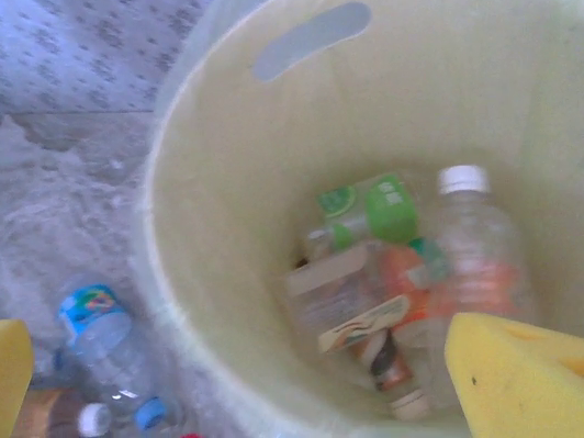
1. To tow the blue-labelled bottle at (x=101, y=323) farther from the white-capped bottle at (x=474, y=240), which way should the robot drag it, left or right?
Left
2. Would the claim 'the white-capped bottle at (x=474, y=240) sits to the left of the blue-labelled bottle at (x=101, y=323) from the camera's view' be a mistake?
Yes
